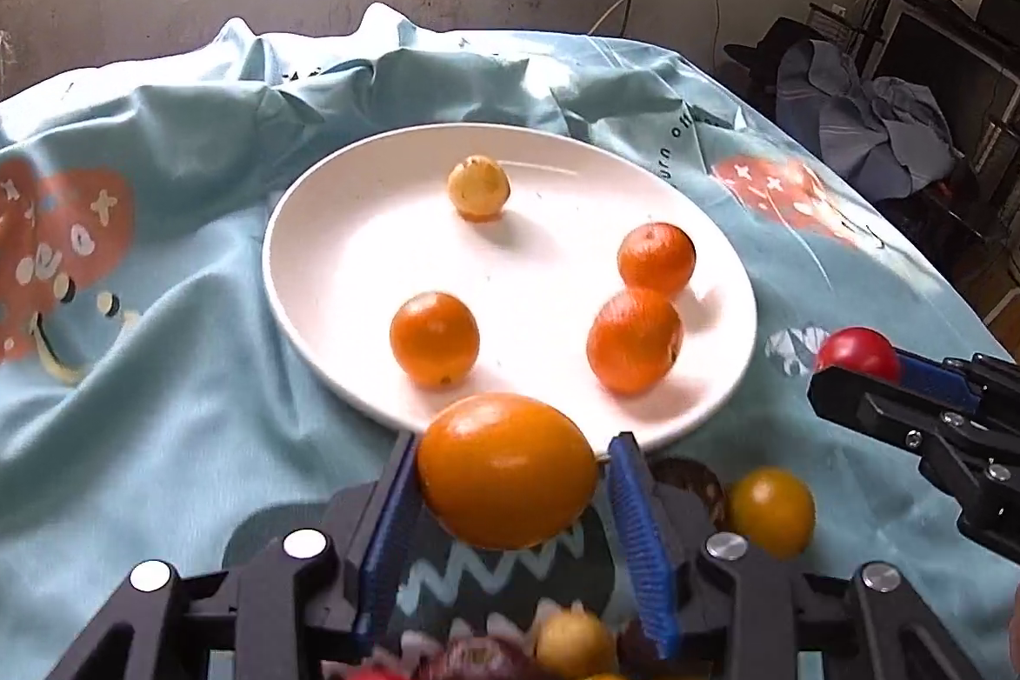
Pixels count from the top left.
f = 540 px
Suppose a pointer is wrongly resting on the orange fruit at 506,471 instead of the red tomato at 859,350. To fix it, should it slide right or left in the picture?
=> right
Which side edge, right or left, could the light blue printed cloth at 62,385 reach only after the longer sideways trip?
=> right
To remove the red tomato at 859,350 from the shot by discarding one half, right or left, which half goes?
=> right
